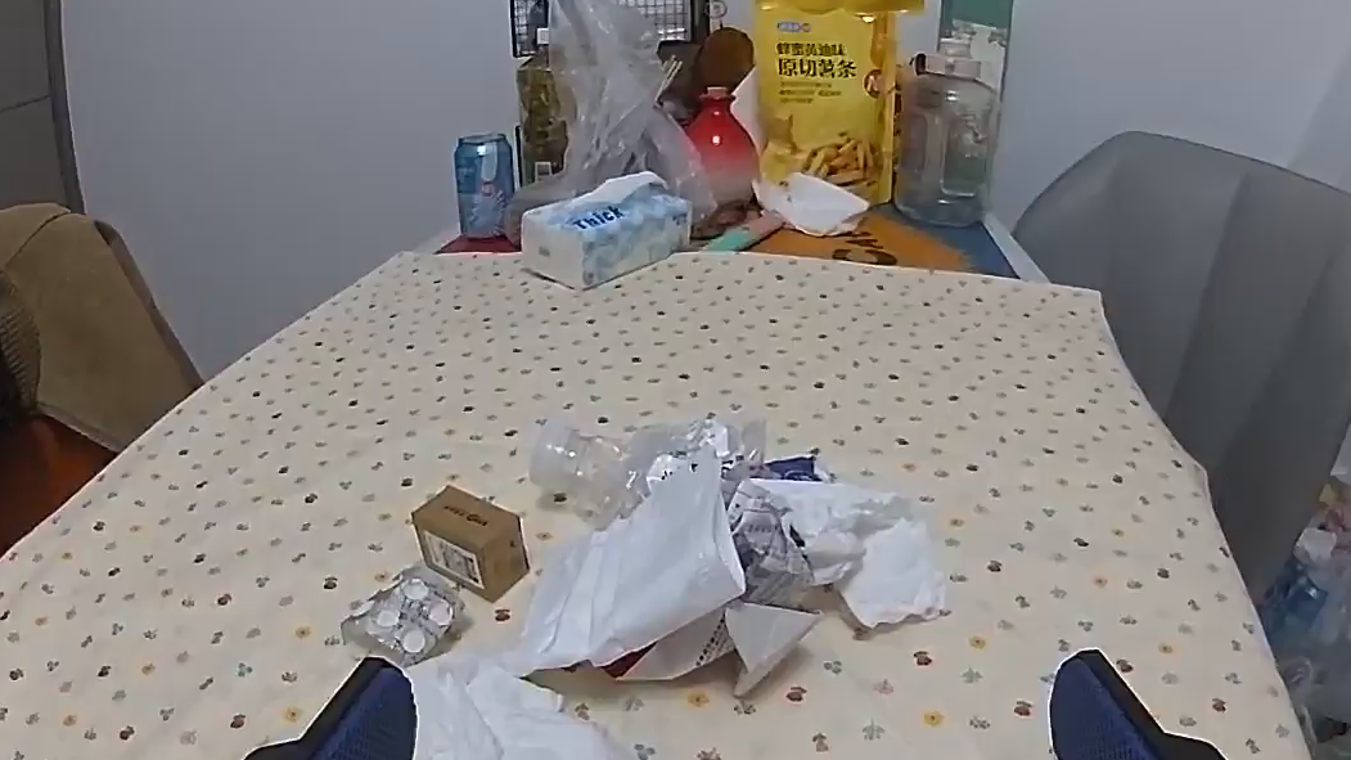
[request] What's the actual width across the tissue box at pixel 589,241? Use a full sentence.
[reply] To fit around the tissue box at pixel 589,241, the fingers should spread 79 millimetres.
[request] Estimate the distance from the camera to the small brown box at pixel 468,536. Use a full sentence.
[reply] In this image, the depth of the small brown box at pixel 468,536 is roughly 324 millimetres.
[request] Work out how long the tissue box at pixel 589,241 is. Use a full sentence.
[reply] Measured end to end, the tissue box at pixel 589,241 is approximately 158 millimetres.
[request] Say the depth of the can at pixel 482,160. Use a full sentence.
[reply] The camera is separated from the can at pixel 482,160 by 787 millimetres.
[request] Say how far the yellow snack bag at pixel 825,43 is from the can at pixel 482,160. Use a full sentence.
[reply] In the real scene, the yellow snack bag at pixel 825,43 and the can at pixel 482,160 are separated by 429 millimetres, point to point.
